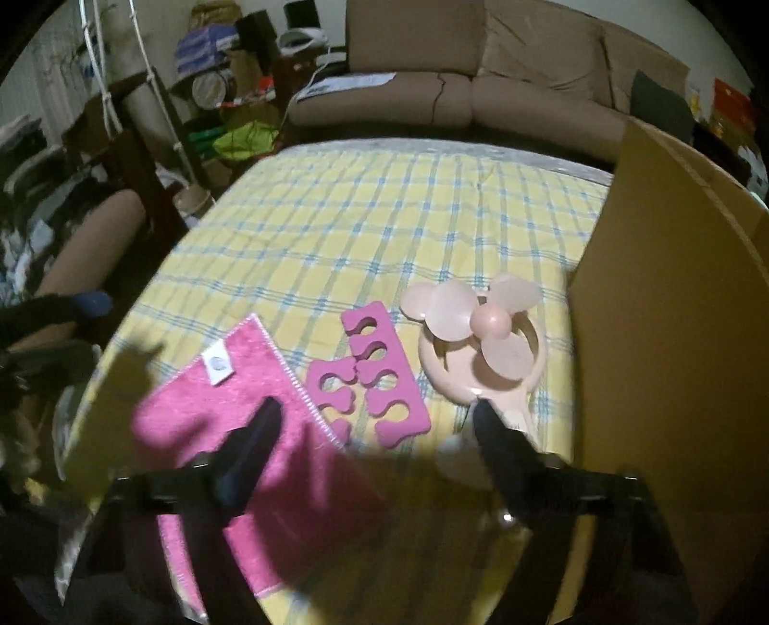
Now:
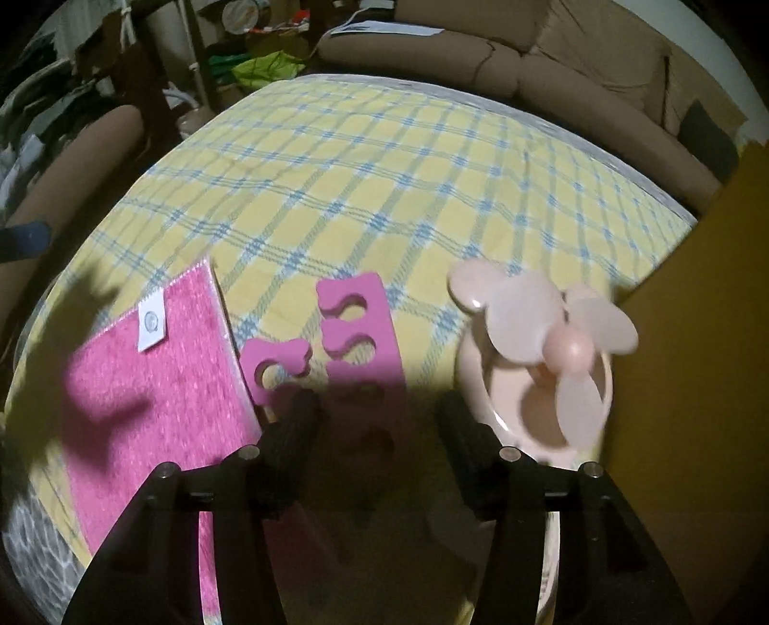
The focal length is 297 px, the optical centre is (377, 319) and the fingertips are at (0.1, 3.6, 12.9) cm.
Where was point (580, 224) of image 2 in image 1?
[531, 230]
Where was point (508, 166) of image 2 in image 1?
[465, 200]
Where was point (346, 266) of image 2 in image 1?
[357, 302]
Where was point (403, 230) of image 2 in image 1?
[392, 270]
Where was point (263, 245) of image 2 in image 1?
[295, 297]
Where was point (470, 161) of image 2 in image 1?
[434, 204]
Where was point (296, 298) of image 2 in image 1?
[328, 330]
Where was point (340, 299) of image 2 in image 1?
[358, 322]
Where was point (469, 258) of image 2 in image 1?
[443, 279]
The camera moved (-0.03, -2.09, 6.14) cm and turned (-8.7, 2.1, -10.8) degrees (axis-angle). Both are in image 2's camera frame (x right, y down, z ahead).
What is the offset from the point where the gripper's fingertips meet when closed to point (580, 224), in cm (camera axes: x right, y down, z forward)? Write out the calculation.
Same point in image 1: (531, 230)
Lens distortion: too large to triangulate
Estimated depth ≈ 17.6 cm
Right of the camera ≈ 15.2 cm
Down from the camera ≈ -7.1 cm
From the fingertips = (right, down, depth) − fingertips = (15.2, -7.1, 17.6) − (0.1, 3.6, 12.9) = (15.1, -10.7, 4.7) cm
If I closed now, would that point be between the fingertips? no
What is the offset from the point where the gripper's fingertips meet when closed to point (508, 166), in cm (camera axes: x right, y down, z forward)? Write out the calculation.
Same point in image 1: (465, 200)
Lens distortion: too large to triangulate
Estimated depth ≈ 20.1 cm
Right of the camera ≈ 10.7 cm
Down from the camera ≈ -12.5 cm
From the fingertips = (right, down, depth) − fingertips = (10.7, -12.5, 20.1) − (0.1, 3.6, 12.9) = (10.6, -16.1, 7.2) cm
If I closed now, would that point be between the fingertips? no
